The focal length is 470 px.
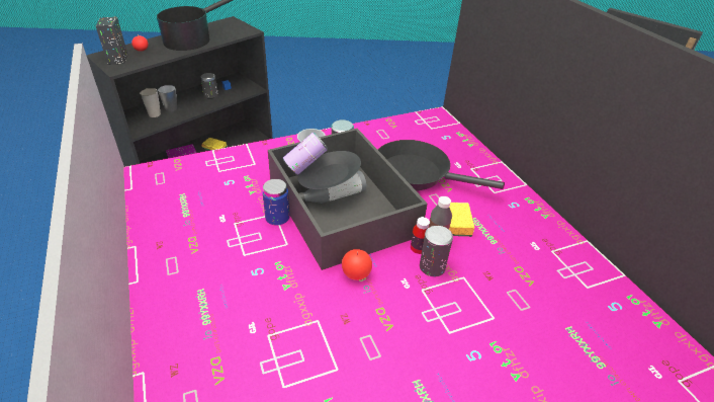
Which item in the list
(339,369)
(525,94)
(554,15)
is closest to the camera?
(339,369)

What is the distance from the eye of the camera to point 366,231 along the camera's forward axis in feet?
3.92

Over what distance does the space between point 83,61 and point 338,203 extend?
0.79m

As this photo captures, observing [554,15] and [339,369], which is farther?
[554,15]

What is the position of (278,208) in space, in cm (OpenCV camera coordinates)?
(-21.3, 1.9, 127.6)

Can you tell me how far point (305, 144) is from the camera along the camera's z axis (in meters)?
1.34

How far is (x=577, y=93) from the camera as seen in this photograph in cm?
126.5

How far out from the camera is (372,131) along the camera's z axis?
171.7 cm

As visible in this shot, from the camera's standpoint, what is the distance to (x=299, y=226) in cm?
128.7

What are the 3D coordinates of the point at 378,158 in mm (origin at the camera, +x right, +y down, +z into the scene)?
(63, -125, 1404)

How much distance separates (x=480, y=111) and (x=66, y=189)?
1.31 metres

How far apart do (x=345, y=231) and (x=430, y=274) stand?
9.54 inches

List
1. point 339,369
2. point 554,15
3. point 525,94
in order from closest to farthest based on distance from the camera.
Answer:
point 339,369
point 554,15
point 525,94

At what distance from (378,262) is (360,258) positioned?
3.93 inches

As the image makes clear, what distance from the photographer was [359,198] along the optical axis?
142.2 centimetres

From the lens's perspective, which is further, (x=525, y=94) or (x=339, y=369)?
(x=525, y=94)

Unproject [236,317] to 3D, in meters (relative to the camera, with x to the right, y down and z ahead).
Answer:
(-0.281, 0.270, 1.085)

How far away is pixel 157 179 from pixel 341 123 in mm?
614

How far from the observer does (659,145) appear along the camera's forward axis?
1091mm

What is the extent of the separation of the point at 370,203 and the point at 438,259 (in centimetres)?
32.2

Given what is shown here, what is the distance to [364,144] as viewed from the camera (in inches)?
57.71

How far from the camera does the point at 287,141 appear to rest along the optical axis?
1647mm
